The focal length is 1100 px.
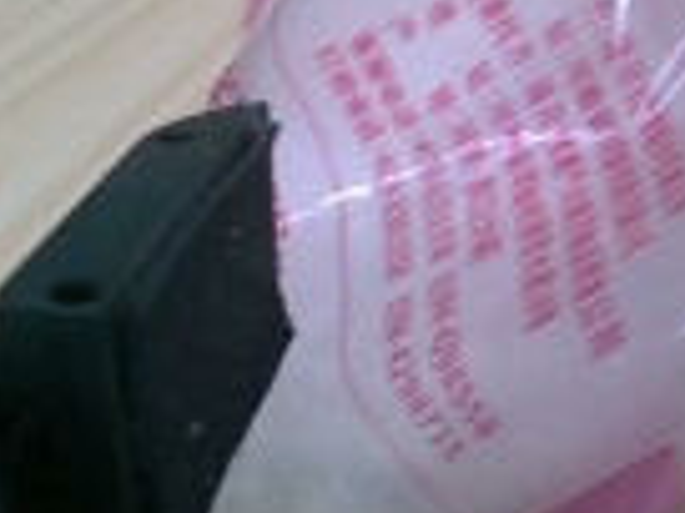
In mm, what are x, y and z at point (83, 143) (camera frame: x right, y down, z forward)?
(-49, -22, 221)

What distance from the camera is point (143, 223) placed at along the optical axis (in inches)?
3.31

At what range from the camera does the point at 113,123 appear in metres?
0.221

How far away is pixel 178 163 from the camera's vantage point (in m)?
0.092

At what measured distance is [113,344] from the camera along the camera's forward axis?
74 mm

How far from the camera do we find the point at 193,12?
0.768 feet

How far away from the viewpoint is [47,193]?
0.215 meters

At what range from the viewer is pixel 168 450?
0.265 ft

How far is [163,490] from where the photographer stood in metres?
0.080

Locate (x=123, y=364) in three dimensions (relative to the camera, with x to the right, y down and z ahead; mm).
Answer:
(-14, 7, 75)

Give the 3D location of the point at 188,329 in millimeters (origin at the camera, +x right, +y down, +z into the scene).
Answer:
(-11, 5, 83)

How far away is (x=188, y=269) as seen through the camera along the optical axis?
8.3 centimetres
